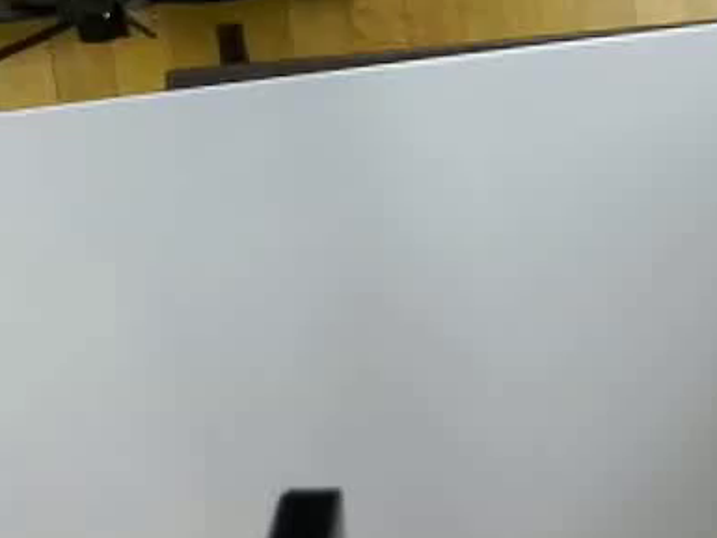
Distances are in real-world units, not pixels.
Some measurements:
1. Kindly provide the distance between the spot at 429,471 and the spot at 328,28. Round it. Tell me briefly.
It's about 99 cm.
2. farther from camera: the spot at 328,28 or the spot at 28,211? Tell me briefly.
The farther one is the spot at 328,28.
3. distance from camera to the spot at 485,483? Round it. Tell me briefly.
The depth is 54 cm.
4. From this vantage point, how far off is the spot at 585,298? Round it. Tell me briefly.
The camera is 54 cm from the spot at 585,298.
